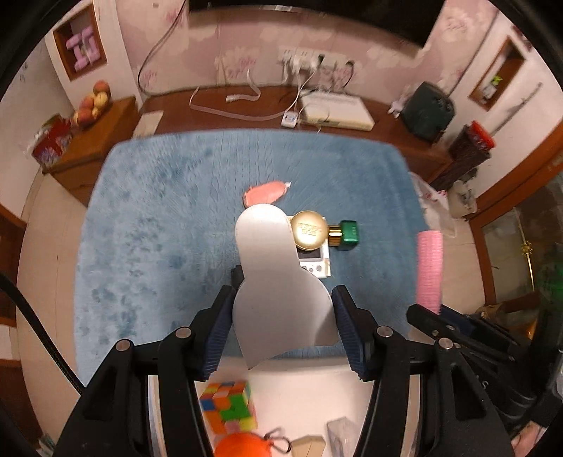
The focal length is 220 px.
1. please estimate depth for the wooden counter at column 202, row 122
Approx. 78.3 cm.
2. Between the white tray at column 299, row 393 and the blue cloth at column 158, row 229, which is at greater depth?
The blue cloth.
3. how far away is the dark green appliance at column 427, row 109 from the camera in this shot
Approx. 77.6 cm.
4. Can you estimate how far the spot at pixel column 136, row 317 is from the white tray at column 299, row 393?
Approx. 25.5 cm.
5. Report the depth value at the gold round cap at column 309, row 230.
Approx. 28.1 cm.
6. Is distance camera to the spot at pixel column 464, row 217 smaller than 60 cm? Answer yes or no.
No.
